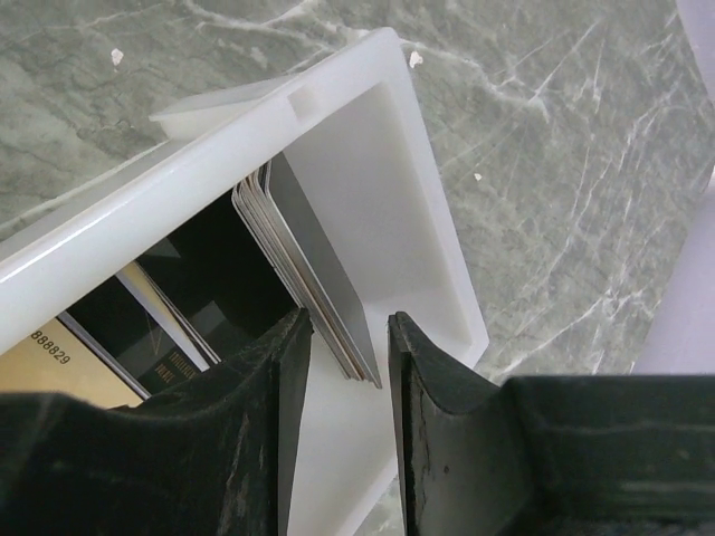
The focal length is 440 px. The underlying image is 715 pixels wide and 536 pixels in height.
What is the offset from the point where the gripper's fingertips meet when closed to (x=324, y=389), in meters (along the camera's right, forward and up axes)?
(-0.014, 0.029, -0.034)

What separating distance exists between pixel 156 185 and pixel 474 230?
0.212m

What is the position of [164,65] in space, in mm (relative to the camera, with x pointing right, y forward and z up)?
(-77, 167, 76)

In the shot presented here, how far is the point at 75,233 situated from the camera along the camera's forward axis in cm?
7.4

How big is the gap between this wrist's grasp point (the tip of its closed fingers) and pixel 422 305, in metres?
0.040

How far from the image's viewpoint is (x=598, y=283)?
1.151ft

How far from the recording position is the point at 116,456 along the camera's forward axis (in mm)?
45

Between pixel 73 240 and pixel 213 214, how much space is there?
9.7cm

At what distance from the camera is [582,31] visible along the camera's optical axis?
308 mm

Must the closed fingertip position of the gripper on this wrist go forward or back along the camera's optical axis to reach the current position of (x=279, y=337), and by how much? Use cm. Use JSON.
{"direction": "back", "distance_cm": 3.3}

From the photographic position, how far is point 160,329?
15.8cm

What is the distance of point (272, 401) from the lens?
0.330 ft

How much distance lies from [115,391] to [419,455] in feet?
0.393

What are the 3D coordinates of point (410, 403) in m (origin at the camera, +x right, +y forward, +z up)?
(0.010, 0.098, -0.031)

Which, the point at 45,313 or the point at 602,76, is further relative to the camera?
the point at 602,76

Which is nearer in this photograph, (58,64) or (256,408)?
(256,408)

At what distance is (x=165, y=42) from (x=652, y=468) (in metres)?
0.194

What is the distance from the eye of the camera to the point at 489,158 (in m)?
0.269

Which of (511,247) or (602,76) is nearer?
(511,247)

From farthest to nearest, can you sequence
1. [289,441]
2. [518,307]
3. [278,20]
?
[518,307] > [278,20] > [289,441]

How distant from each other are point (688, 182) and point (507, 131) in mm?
271

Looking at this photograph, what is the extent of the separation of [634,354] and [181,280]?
1.302 ft

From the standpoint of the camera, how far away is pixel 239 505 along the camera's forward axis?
7.6 centimetres

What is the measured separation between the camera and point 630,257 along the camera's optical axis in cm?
37.6

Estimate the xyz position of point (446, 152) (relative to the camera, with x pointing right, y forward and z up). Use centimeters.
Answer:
(4.5, 24.8, 6.4)

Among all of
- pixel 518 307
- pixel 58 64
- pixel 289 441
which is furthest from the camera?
pixel 518 307

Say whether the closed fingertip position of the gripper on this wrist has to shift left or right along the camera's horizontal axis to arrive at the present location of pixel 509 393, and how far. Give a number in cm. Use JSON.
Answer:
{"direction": "right", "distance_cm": 1.6}
